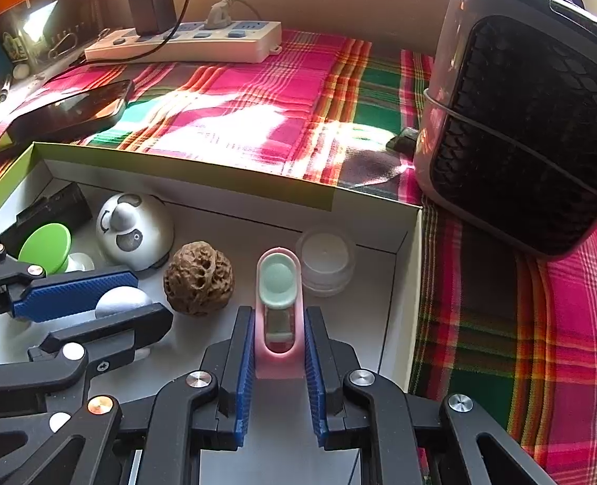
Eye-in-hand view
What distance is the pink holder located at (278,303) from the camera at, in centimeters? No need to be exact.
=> Around 11cm
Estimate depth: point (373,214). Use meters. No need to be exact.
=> Around 0.14m
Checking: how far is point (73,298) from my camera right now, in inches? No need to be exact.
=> Around 4in
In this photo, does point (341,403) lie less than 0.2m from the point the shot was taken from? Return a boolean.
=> True
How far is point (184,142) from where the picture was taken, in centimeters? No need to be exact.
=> Around 20cm
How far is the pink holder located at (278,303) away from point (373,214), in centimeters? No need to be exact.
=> Around 6cm
